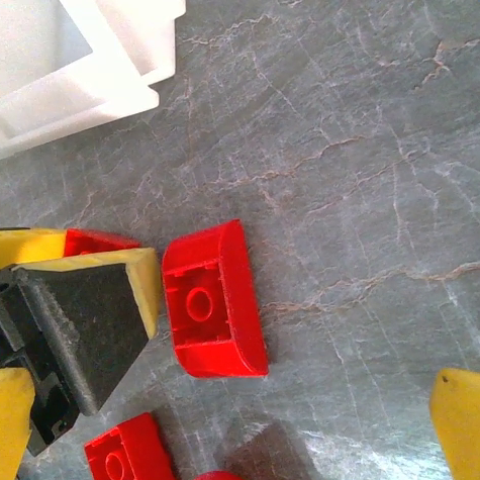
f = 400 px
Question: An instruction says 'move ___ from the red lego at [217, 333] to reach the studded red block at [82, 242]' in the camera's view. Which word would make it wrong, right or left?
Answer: right

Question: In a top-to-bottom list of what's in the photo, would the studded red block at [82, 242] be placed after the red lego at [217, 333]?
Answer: no

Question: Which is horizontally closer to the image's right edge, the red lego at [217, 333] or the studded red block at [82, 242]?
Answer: the red lego

